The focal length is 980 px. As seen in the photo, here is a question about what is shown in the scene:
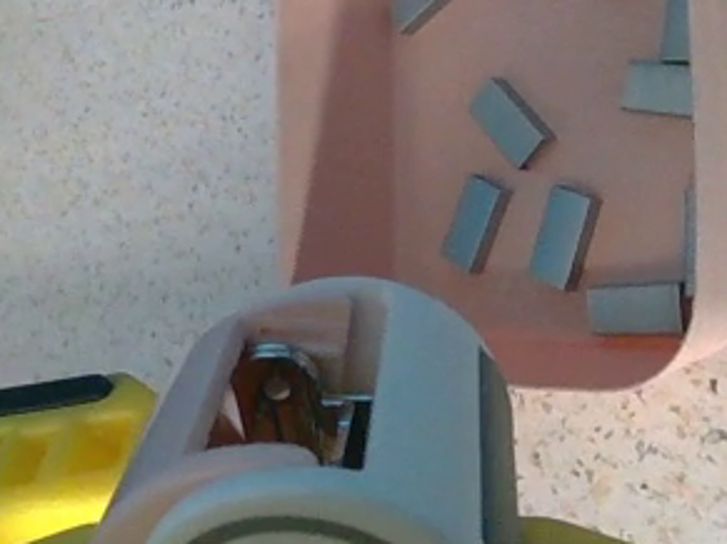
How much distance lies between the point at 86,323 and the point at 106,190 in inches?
2.55

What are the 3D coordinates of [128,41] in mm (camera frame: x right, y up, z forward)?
(-107, 105, 435)

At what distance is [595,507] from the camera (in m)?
0.265

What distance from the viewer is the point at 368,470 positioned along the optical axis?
6.2 centimetres

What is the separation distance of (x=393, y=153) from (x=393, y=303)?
0.766 feet

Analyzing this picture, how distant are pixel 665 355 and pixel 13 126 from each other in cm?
40.3

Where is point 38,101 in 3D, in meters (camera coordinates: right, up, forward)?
(-0.171, 0.090, 0.500)

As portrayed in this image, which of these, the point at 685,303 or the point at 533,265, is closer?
the point at 685,303

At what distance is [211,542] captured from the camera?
0.061m

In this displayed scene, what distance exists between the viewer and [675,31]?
24.1 cm

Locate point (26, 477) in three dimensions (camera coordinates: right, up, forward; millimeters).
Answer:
(-48, -30, 139)

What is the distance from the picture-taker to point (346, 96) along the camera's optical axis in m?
0.302

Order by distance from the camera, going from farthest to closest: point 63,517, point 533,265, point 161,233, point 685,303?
point 161,233 → point 533,265 → point 685,303 → point 63,517

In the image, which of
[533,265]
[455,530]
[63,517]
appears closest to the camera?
[455,530]

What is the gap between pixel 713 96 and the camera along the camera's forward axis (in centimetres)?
20.5

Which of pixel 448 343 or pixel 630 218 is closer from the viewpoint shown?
pixel 448 343

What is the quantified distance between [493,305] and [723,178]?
89 millimetres

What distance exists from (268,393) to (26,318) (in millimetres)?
463

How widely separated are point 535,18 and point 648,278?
7.9 cm

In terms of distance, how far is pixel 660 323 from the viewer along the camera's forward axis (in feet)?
0.800

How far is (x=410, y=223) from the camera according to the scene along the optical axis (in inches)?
12.11

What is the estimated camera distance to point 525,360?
0.251 m

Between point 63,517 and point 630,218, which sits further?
point 630,218
